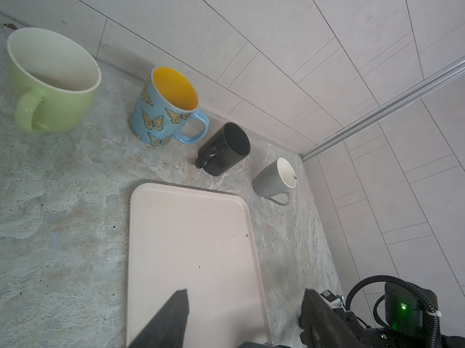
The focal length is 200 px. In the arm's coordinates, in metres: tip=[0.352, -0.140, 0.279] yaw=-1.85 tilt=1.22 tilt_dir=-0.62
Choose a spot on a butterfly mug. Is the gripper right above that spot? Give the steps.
Butterfly mug: at (166, 104)
Where the gripper would land: (97, 326)
Error right in the image: about -0.027 m (measured in the arm's xy plane; from this camera angle, the point appears right of the landing spot)
Error up in the image: about 0.271 m
Image right, in the arm's axes = (cos(yaw), sin(yaw)) = (cos(-1.85), sin(-1.85)) = (-0.276, -0.961)
Image up, in the arm's axes = (-sin(yaw), cos(yaw)) = (0.961, -0.276)
Move = error right * image right + error up * image up = -0.027 * (-0.276, -0.961) + 0.271 * (0.961, -0.276) = (0.268, -0.049) m
Goal = tip + move = (0.352, -0.140) + (0.268, -0.049) = (0.620, -0.189) m
Distance to move = sqrt(0.268^2 + (-0.049)^2) = 0.272 m
Lined up (within 0.02 m)? 0.272 >= 0.02, so no
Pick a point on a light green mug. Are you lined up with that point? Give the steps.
Light green mug: at (54, 72)
Where the gripper would land: (97, 326)
Error right in the image: about -0.160 m
Error up in the image: about 0.263 m
Image right, in the arm's axes = (cos(yaw), sin(yaw)) = (cos(-1.85), sin(-1.85)) = (-0.276, -0.961)
Image up, in the arm's axes = (-sin(yaw), cos(yaw)) = (0.961, -0.276)
Move = error right * image right + error up * image up = -0.160 * (-0.276, -0.961) + 0.263 * (0.961, -0.276) = (0.297, 0.081) m
Goal = tip + move = (0.352, -0.140) + (0.297, 0.081) = (0.649, -0.059) m
Distance to move = sqrt(0.297^2 + 0.081^2) = 0.308 m
Lined up (within 0.02 m)? 0.308 >= 0.02, so no
